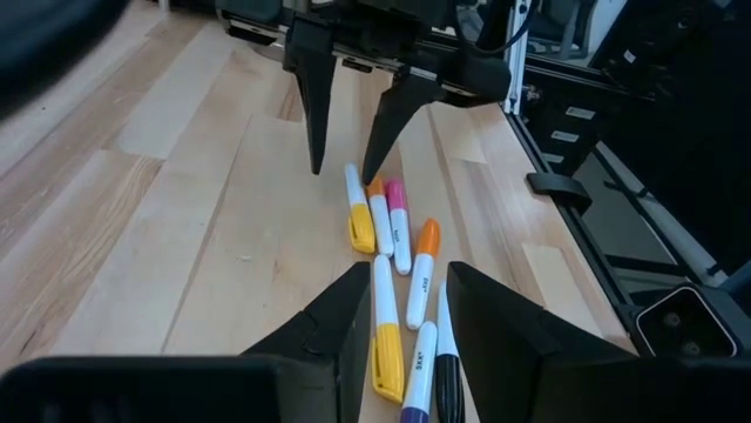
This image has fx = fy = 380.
* **side shift to align with the orange-capped marker at (428,244):** Right: 0.023 metres
* **the pink marker at (394,188) distance along gripper axis:** 0.178 metres
* **the orange-capped marker at (428,244) z distance from camera:** 0.252 metres
